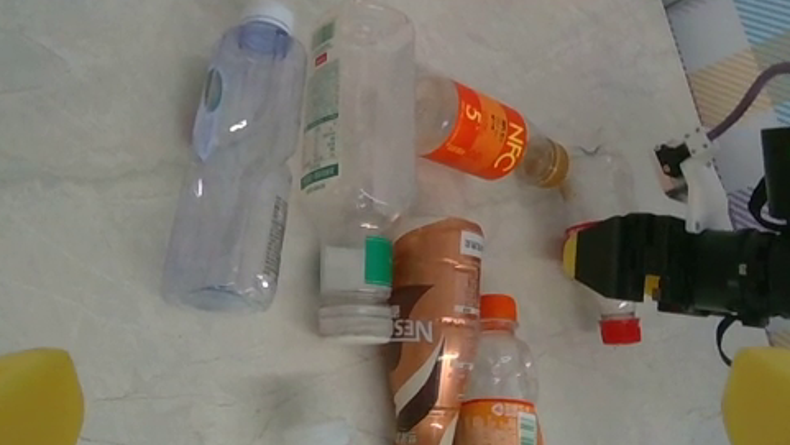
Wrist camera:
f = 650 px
Sideways distance, fingertips to the bottle near (x=229, y=227) in centimeters? Roughly is fine.
Answer: Left by 8 cm
How far in front of the tool tip does the bottle near (x=229, y=227) sit along the approach axis, ignoring sideways offset in centimeters? Roughly is fine.
Answer: 19 cm
